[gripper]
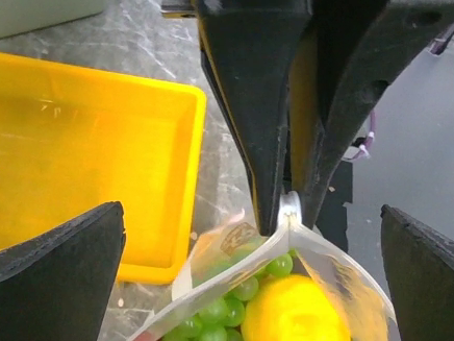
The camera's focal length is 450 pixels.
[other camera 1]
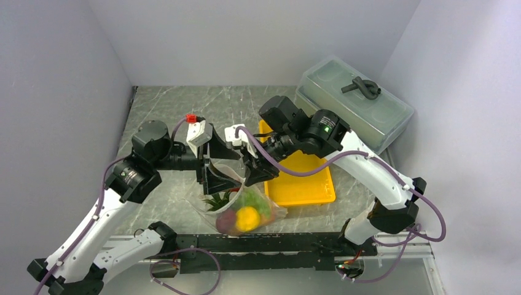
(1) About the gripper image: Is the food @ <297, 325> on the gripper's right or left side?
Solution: right
